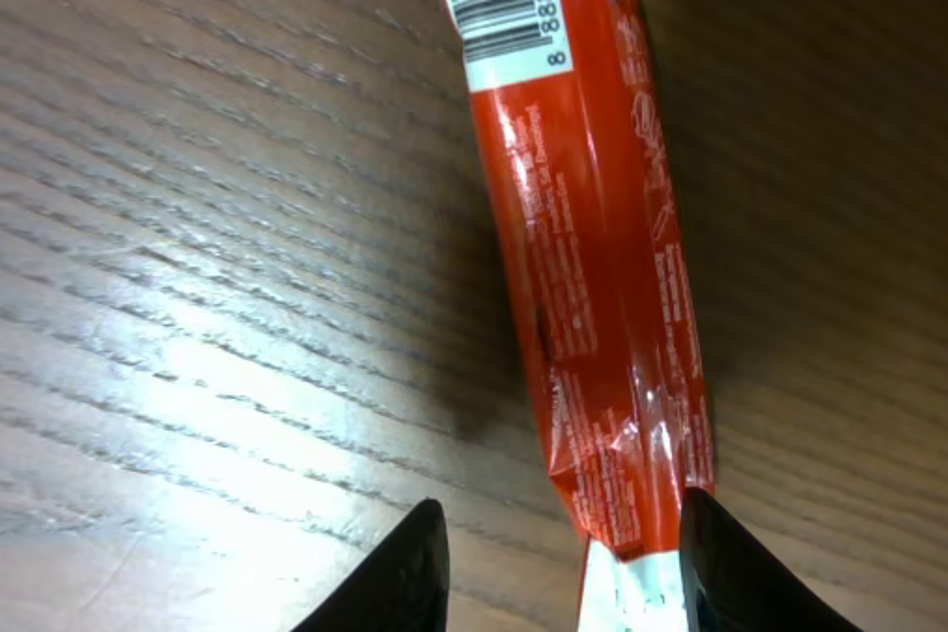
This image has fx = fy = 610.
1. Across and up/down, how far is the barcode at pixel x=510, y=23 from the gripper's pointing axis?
5 millimetres to the left, 74 millimetres up
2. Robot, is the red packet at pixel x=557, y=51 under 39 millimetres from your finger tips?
nope
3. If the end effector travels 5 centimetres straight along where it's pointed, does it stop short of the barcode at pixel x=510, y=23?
nope
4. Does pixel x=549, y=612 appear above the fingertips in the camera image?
nope
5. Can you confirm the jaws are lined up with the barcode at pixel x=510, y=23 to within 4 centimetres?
nope
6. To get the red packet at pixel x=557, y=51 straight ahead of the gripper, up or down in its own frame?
up
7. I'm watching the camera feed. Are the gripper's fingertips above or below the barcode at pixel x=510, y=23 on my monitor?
below
